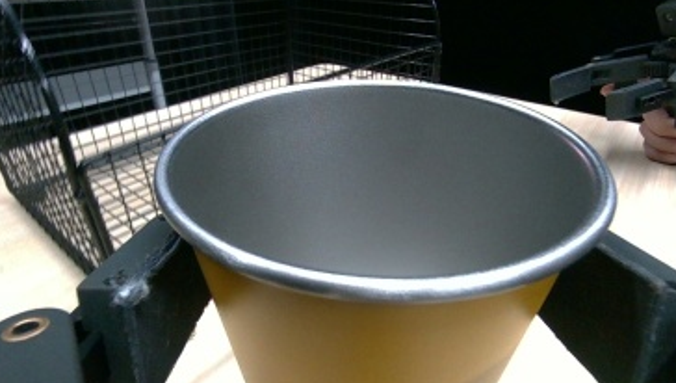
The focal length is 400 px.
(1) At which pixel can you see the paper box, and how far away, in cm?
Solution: Not visible.
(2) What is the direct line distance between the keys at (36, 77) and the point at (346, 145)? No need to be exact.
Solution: Can't see any keys.
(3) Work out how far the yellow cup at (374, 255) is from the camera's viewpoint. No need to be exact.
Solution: Roughly 13 centimeters.
